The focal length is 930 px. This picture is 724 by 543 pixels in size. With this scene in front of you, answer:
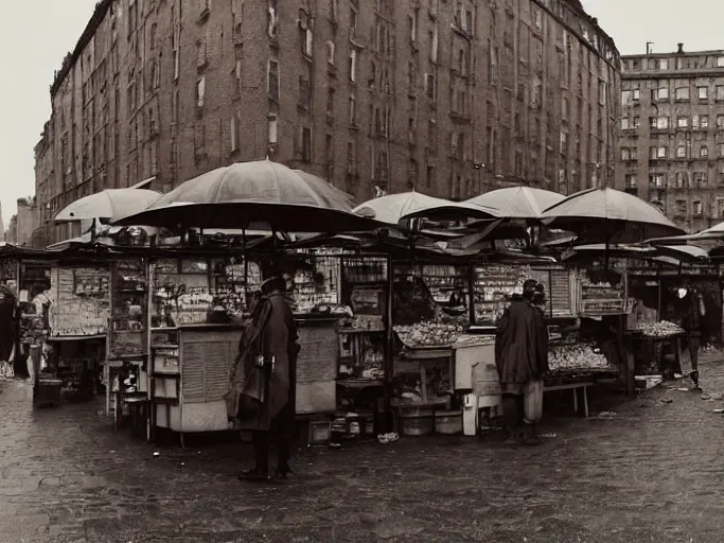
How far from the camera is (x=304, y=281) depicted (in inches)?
449

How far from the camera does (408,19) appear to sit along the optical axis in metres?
45.3

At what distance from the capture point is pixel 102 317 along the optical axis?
49.1 ft

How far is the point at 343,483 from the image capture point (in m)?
8.56

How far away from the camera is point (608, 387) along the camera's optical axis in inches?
623

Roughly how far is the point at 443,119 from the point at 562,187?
1950 centimetres

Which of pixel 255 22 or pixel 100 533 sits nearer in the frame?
pixel 100 533

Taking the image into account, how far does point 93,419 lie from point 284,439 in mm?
5251

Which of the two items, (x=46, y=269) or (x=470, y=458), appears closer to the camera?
(x=470, y=458)

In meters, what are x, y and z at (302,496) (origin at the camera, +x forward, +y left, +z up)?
(7.95, 0.50, -1.91)

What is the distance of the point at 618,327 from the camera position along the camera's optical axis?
1479 cm

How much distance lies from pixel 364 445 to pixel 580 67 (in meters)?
64.3

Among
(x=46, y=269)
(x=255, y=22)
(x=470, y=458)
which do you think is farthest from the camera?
(x=255, y=22)

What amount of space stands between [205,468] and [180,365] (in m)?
1.18

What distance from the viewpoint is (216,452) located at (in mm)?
10222

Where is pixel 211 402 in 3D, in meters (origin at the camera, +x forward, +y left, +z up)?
(10.11, 1.62, -1.41)

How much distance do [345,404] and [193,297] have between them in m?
2.21

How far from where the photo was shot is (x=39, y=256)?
52.9 ft

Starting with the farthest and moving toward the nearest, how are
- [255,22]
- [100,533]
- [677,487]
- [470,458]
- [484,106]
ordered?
[484,106] > [255,22] > [470,458] > [677,487] > [100,533]

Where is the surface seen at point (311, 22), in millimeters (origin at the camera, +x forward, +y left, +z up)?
(37168, 2015, 9872)

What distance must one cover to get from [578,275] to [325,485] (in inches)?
268

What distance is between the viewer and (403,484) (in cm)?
852

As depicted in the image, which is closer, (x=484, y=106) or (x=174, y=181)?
(x=174, y=181)
